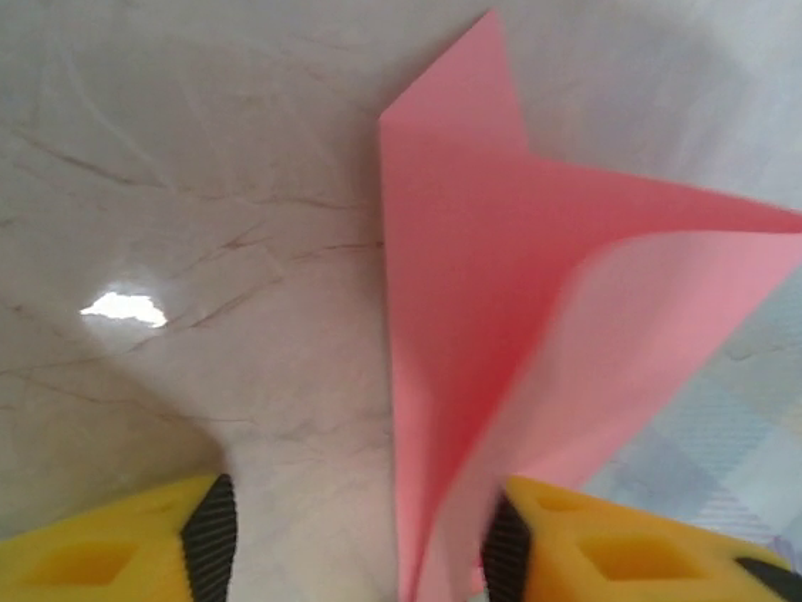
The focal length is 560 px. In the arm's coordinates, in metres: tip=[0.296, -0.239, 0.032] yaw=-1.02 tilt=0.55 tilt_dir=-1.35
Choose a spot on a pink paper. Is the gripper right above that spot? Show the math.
Pink paper: at (562, 293)
Where the gripper would land: (315, 445)
Error right in the image ≈ 0.055 m
Error up in the image ≈ 0.017 m
Image right, in the arm's axes = (cos(yaw), sin(yaw)) = (cos(-1.02), sin(-1.02)) = (0.523, -0.852)
Image up, in the arm's axes = (-sin(yaw), cos(yaw)) = (0.852, 0.523)
Move = error right · image right + error up · image up = 0.055 · (0.523, -0.852) + 0.017 · (0.852, 0.523) = (0.043, -0.038) m
Target = tip + move = (0.296, -0.239) + (0.043, -0.038) = (0.339, -0.277) m
Distance to move = √(0.043² + (-0.038)²) = 0.057 m
Lined up (within 0.02 m)? 0.057 ≥ 0.02, so no
